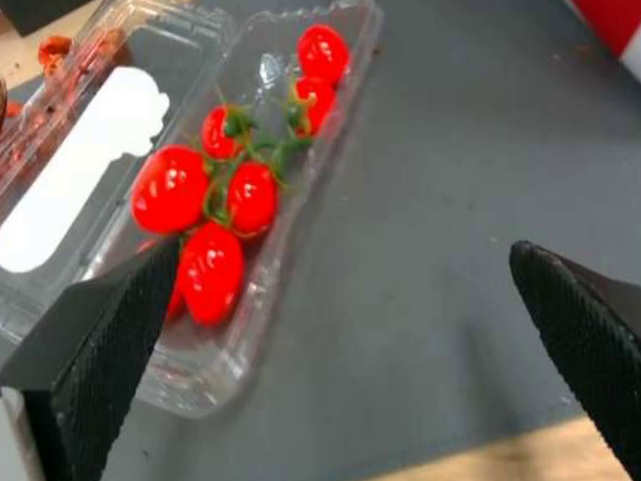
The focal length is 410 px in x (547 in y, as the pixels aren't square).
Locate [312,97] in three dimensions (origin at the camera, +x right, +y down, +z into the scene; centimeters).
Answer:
(-0.4, -5.6, 21.0)

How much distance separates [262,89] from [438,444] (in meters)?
0.21

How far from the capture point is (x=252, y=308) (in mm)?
186

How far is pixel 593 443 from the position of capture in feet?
0.41

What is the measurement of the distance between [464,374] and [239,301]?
99mm

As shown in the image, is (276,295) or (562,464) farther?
(276,295)

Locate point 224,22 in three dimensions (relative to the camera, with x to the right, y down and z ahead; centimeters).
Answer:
(-8.5, -14.4, 34.9)

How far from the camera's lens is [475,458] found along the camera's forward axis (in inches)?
5.22

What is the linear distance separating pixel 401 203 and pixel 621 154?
0.09m

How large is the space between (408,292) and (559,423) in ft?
0.20

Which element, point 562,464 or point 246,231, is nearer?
point 562,464

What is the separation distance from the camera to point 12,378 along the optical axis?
0.07 meters

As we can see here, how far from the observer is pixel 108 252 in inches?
9.14

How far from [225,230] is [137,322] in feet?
0.28

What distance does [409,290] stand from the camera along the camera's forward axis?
169 mm

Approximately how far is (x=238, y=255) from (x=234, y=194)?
2.0 cm

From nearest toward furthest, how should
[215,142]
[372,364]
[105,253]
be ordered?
1. [372,364]
2. [215,142]
3. [105,253]

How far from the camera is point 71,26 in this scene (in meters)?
0.51

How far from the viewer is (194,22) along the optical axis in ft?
1.16

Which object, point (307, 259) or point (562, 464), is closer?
point (562, 464)

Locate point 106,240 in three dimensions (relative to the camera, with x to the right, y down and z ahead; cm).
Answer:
(-12.8, 0.0, 23.7)

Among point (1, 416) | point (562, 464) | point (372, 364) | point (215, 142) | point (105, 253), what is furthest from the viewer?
point (105, 253)

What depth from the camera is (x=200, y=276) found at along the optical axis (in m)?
0.17
